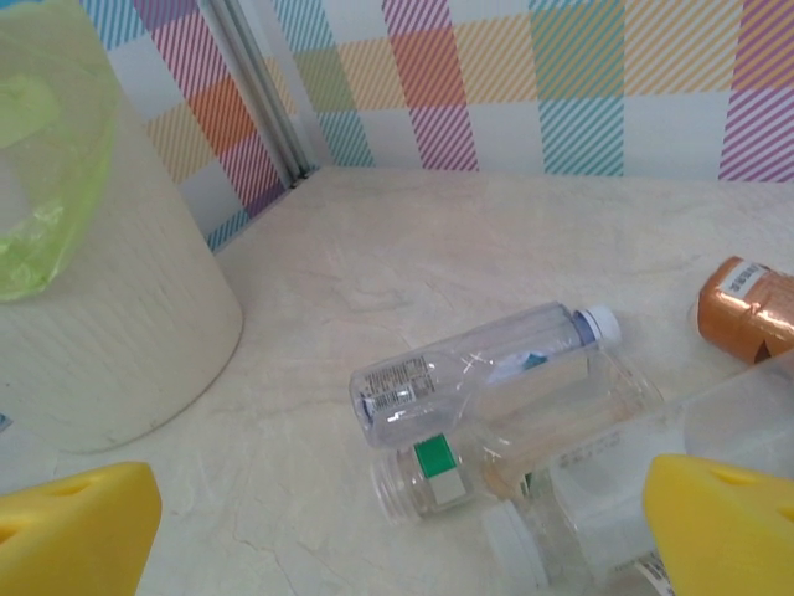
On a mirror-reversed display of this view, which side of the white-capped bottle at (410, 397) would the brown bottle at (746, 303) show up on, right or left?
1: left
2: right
1
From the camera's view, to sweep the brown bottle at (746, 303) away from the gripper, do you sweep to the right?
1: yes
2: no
1
